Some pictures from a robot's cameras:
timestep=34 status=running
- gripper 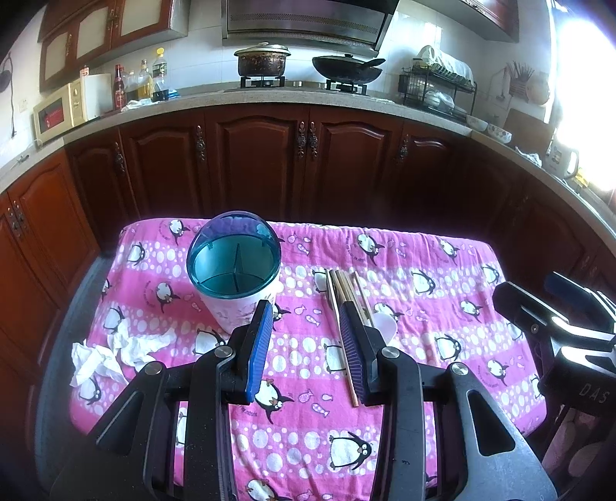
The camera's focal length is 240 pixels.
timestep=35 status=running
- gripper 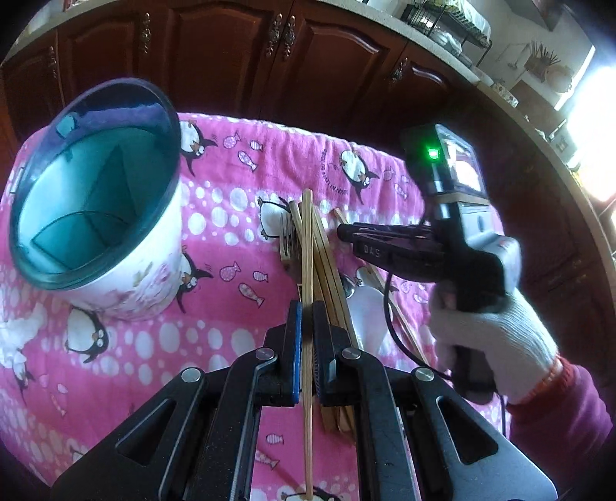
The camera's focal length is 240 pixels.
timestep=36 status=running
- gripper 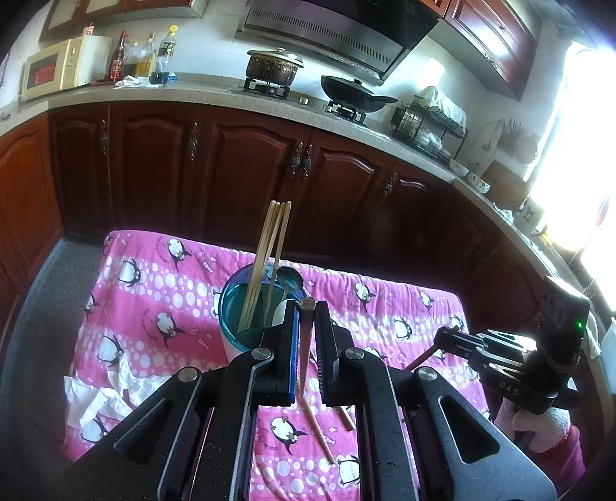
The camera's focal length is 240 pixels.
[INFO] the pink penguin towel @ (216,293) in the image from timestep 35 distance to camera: 7.4 in.
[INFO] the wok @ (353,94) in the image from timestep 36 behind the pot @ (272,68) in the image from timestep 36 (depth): 4.9 in.
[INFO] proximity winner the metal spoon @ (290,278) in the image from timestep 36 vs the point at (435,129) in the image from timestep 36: The metal spoon @ (290,278) in the image from timestep 36.
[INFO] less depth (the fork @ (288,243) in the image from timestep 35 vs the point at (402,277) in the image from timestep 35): The point at (402,277) in the image from timestep 35.
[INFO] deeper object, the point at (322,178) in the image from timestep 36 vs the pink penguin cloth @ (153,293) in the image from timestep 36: The point at (322,178) in the image from timestep 36.
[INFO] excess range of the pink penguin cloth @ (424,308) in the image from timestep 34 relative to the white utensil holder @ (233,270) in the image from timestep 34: 2.7 in.
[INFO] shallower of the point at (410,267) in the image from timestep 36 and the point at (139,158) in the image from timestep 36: The point at (139,158) in the image from timestep 36.
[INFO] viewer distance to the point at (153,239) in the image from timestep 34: 16.3 in.
